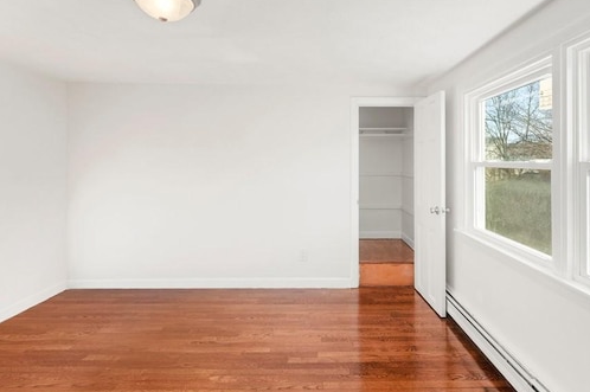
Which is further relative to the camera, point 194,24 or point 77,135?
point 77,135

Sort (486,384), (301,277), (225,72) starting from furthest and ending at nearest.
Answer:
(301,277) > (225,72) > (486,384)

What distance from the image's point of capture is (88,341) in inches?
110

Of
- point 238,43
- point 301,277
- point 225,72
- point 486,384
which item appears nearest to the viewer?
point 486,384

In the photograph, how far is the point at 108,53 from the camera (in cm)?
276

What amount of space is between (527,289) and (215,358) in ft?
6.93

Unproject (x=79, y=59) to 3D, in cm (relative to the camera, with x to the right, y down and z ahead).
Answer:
(-182, -117, 294)

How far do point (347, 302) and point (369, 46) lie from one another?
2384 millimetres

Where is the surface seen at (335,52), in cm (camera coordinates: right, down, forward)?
(32, -112, 253)

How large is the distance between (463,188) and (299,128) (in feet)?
5.94

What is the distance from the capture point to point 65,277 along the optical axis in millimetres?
3932

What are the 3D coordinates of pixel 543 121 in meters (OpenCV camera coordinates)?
(1.52, -0.46, 1.91)

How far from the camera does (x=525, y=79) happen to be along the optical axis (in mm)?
2037

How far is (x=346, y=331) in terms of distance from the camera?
2786 mm

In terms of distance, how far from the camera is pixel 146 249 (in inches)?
152

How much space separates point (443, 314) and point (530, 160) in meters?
1.59

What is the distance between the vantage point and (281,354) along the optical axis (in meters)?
2.48

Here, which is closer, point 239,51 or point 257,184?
point 239,51

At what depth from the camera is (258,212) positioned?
3.79 m

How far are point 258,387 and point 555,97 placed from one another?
2395mm

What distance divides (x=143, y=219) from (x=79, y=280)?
97 cm

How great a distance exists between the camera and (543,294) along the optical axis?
1.80 meters

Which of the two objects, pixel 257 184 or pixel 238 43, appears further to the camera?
pixel 257 184
